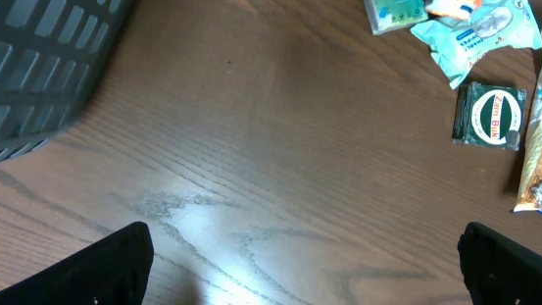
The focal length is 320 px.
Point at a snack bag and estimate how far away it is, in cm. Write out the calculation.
Pixel: (502, 25)
Opposite edges: (435, 60), (529, 8)
Apparent size = sqrt((529 - 435)**2 + (60 - 8)**2) = 107 px
Real size ~ 10.1 cm
Depth = focal length * real size / apparent size = 320 * 10.1 / 107 = 30.2 cm
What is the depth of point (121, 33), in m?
0.299
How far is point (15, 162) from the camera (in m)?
0.292
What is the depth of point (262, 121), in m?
0.318
